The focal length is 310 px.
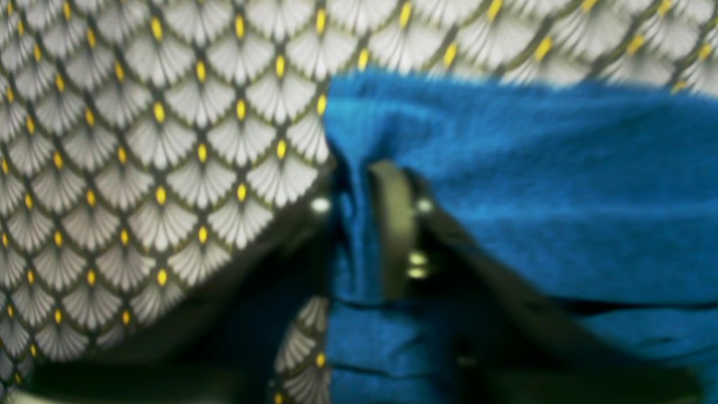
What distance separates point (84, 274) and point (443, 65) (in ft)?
0.652

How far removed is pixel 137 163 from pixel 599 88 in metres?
0.210

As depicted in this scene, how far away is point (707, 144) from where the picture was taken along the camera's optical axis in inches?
4.49

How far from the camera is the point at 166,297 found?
149 millimetres

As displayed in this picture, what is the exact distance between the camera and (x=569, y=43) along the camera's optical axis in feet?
0.425

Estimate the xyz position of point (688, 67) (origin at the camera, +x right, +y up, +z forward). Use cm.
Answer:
(13.7, 5.6, 12.4)

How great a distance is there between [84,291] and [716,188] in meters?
0.282

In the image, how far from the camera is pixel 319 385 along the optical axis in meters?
0.143

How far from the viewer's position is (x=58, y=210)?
0.154 meters

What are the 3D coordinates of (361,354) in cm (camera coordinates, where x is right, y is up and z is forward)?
(0.1, -6.4, 12.8)

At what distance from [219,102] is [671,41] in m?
0.199

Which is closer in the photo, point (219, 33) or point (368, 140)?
point (368, 140)

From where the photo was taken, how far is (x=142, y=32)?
15.0 centimetres

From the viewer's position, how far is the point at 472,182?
126 mm

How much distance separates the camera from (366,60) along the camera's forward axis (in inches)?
5.53

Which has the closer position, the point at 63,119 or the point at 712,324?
the point at 712,324

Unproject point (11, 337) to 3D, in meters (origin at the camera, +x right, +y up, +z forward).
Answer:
(-0.180, -0.070, 0.157)

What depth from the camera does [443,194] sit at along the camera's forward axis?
12.6 centimetres

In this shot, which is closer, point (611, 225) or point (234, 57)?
point (611, 225)

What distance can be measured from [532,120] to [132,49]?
185 mm

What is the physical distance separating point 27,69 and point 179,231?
0.116 m
